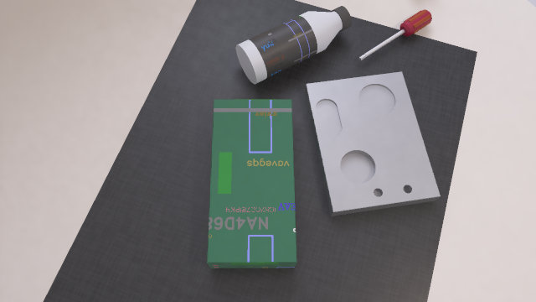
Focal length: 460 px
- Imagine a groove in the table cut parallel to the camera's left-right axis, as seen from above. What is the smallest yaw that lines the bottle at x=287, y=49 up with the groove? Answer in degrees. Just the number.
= 30
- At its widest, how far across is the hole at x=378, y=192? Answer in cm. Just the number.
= 1
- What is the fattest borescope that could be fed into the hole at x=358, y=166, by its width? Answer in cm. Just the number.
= 4
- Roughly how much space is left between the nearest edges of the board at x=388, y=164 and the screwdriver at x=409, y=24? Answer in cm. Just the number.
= 3
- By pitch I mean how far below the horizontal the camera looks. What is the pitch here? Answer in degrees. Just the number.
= 68
